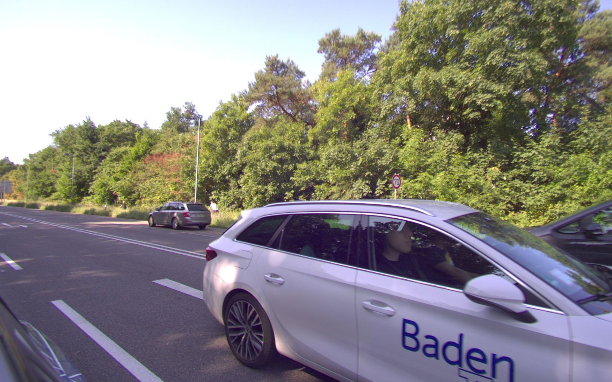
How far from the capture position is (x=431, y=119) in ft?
96.0

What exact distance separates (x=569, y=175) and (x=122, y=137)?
226 ft

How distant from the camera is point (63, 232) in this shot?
546 inches

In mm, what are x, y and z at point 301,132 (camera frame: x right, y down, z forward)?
(-25, -4508, 25848)

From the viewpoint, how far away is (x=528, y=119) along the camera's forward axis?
16.8m

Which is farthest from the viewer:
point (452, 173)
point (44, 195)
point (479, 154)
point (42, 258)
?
point (44, 195)

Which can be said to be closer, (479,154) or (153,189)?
(479,154)

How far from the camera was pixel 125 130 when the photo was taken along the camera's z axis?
189ft

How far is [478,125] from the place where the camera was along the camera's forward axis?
19.7 m

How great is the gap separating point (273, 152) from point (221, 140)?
24.7 ft

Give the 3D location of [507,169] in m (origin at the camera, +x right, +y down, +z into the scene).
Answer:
(10.77, -1.05, 16.64)

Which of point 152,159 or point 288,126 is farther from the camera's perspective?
point 152,159

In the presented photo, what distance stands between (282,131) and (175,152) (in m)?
15.1

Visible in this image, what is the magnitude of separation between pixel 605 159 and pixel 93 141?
64168 mm

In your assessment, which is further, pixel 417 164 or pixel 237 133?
pixel 237 133

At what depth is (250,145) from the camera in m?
28.0

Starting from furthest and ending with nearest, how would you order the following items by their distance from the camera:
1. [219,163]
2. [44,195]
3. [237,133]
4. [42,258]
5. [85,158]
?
[44,195] > [85,158] > [237,133] > [219,163] > [42,258]

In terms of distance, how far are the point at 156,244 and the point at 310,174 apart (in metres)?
13.8

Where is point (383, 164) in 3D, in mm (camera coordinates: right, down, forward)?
(4439, -1355, 17106)

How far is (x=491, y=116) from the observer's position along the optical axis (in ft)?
65.1

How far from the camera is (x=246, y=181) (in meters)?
27.2

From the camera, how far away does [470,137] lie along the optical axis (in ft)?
58.4

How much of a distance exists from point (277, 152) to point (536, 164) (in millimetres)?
16492
